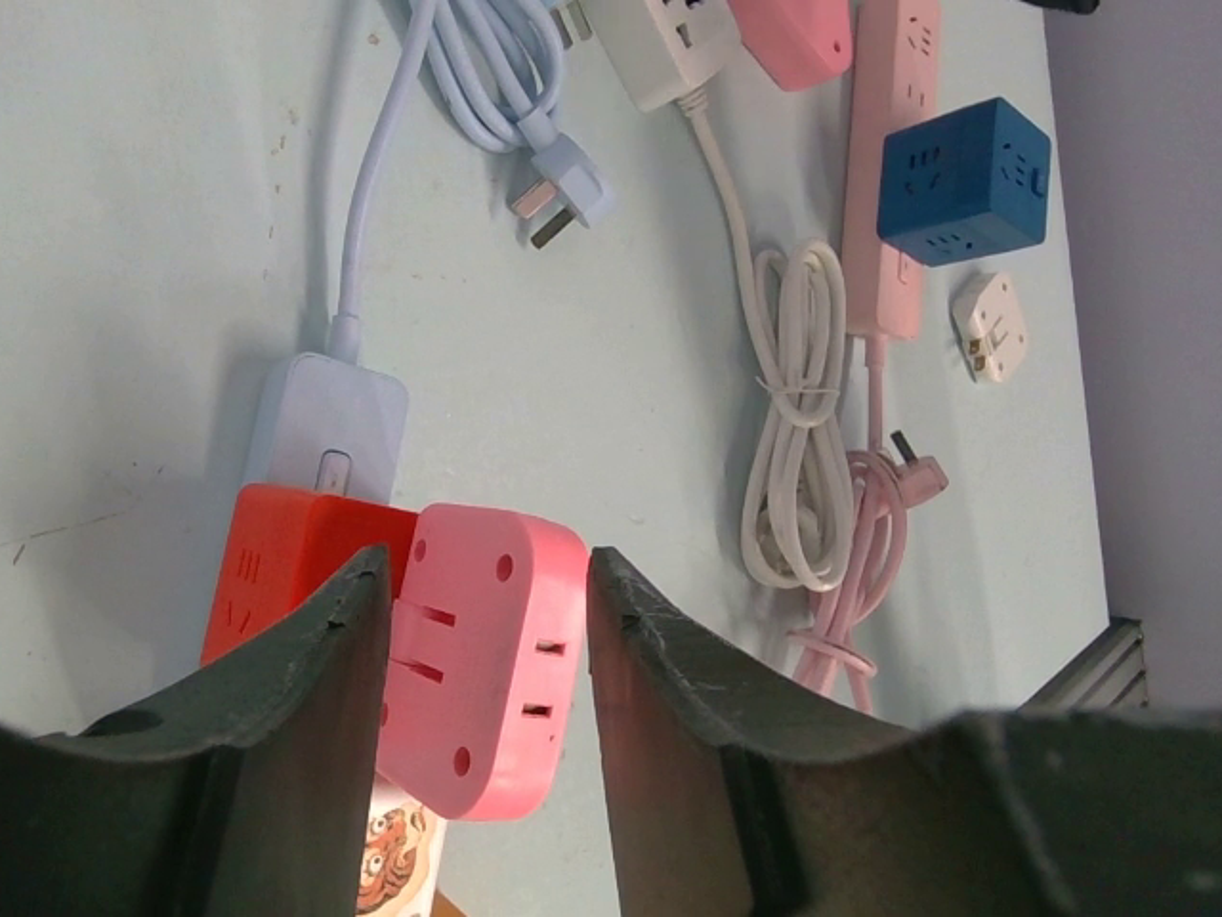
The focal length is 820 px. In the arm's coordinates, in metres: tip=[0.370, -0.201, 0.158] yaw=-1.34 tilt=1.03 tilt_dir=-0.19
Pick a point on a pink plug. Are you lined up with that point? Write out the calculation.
Pink plug: pixel (487, 625)
Going straight down, the gripper lands at: (241, 529)
Offset right in the image ≈ 0.012 m
Offset up in the image ≈ -0.015 m
Image right, in the arm's axes = (cos(yaw), sin(yaw)) = (cos(-1.34), sin(-1.34)) = (0.229, -0.973)
Image up, in the arm's axes = (-sin(yaw), cos(yaw)) = (0.973, 0.229)
Move = offset right × image right + offset up × image up = 0.012 × (0.229, -0.973) + (-0.015) × (0.973, 0.229) = (-0.012, -0.015) m
New position = tip + move = (0.370, -0.201) + (-0.012, -0.015) = (0.358, -0.216) m
Length of the move = √((-0.012)² + (-0.015)²) = 0.019 m
Lined up (within 0.02 m)? 0.019 < 0.02, so yes
